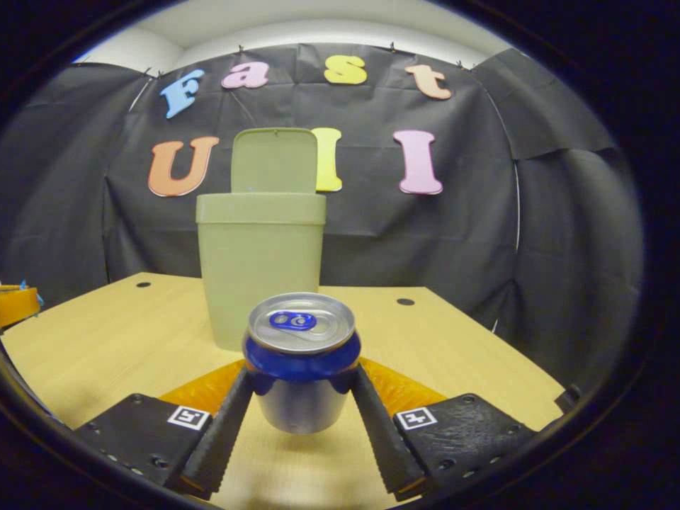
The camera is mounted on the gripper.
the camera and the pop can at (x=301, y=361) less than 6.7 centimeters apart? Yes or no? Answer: No.
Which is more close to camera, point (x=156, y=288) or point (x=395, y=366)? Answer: point (x=395, y=366)
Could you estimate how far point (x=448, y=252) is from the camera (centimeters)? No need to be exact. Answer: 81
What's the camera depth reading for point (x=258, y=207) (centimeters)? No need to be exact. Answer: 29
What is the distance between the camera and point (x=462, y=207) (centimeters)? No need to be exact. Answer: 77
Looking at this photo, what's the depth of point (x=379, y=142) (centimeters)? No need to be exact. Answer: 75
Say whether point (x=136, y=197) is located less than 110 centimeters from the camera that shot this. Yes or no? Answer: Yes.
